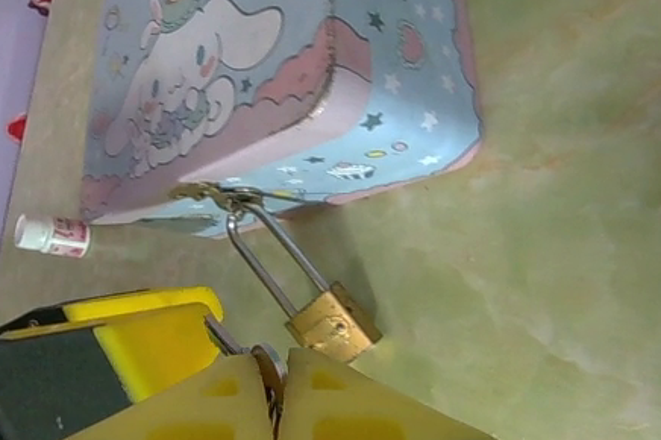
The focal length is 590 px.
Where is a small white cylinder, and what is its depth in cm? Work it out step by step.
Pixel: (50, 235)
Edge pixels: (16, 229), (89, 241)
Span in the image = √((89 - 16)² + (241 - 229)²) = 74 px
Real span ≈ 5.5 cm
Distance = focal length · real span / span in the image = 590 · 5.5 / 74 = 43.9 cm
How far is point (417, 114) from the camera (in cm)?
17.9
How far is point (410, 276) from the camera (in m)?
0.213
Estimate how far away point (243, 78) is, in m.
0.190
